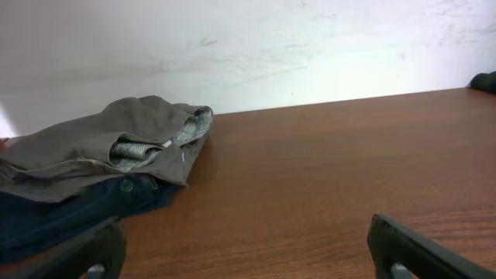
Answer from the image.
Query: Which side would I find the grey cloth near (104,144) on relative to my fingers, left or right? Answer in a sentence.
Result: In this image, the grey cloth near (104,144) sits on the gripper's left.
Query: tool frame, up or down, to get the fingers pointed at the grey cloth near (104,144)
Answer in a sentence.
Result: In the gripper's own frame, pointing straight at the grey cloth near (104,144) requires the gripper to move down.
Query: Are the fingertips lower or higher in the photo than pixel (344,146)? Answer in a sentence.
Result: In the photo, the fingertips appear lower than pixel (344,146).
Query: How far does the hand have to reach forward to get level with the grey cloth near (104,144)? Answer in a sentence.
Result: Counting only the direction the gripper points, the grey cloth near (104,144) is ahead of the jaw tips by 0.200 m.
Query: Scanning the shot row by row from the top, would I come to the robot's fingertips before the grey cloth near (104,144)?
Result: No.
